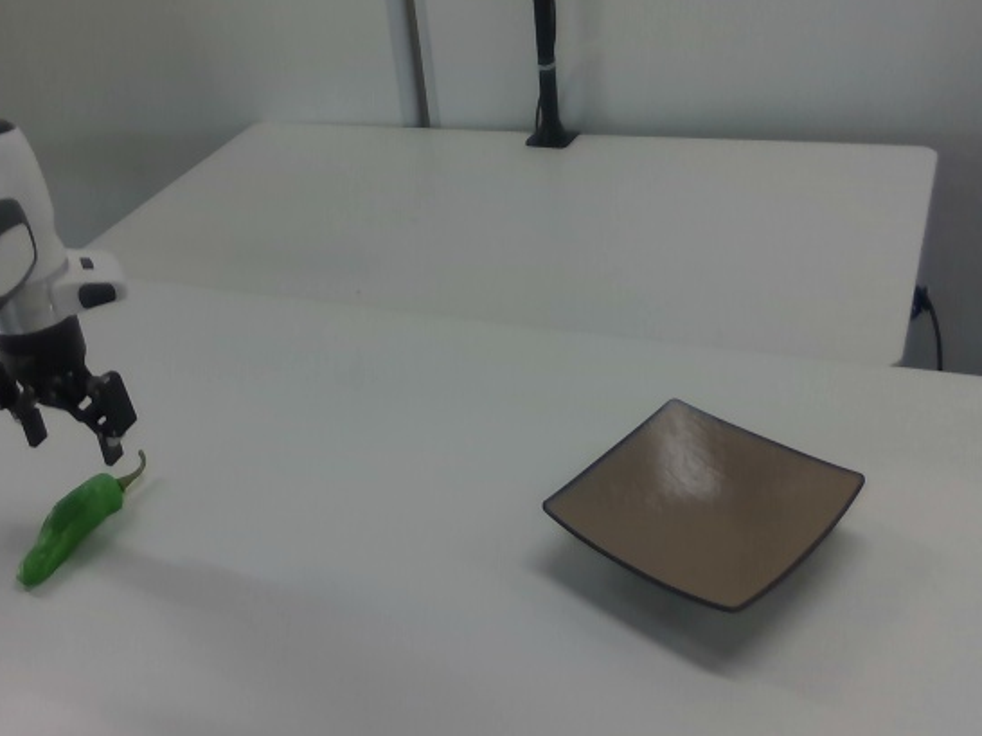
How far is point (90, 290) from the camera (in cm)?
98.0
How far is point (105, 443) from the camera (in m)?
1.060
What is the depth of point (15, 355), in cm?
99.0
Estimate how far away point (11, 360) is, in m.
0.996
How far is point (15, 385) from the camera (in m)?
1.090
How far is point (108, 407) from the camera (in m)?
1.020
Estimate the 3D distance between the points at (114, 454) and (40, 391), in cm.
9.2
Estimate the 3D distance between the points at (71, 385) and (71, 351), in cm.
3.6
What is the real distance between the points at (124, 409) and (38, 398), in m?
0.088
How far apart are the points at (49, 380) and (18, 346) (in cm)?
6.2
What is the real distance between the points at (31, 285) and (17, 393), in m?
0.191
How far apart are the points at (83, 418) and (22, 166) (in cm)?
25.3
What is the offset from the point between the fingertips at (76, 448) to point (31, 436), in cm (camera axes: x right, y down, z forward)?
-4.5, -1.3, 0.0
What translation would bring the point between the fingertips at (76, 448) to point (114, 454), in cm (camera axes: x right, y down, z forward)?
4.7, 0.3, -3.2
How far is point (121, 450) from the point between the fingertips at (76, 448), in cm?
5.7
